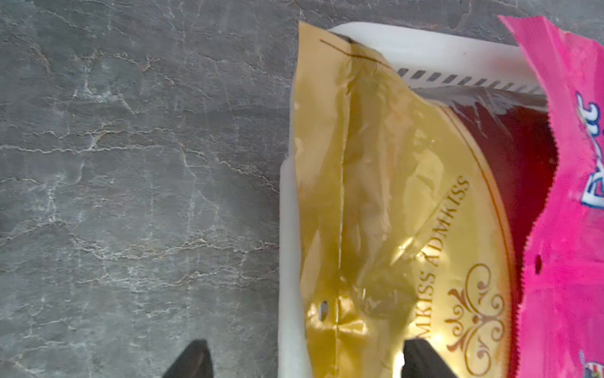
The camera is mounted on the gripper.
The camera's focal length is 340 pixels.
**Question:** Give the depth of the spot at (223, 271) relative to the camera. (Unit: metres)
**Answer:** ~0.232 meters

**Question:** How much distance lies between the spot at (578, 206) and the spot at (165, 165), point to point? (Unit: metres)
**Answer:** ~0.224 meters

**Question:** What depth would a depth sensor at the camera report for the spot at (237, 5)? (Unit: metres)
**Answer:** ~0.245 meters

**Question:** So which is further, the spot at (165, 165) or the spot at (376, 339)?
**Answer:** the spot at (165, 165)

